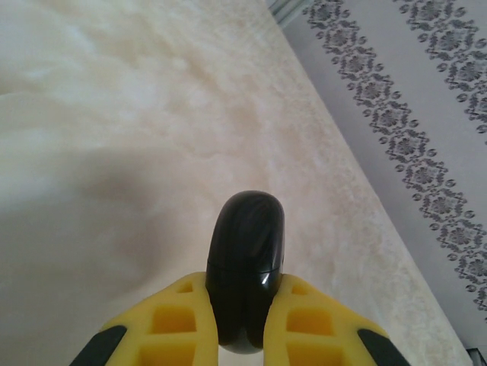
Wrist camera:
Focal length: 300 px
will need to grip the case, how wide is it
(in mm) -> 20 millimetres
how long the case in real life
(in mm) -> 42 millimetres
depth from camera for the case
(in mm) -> 77 millimetres
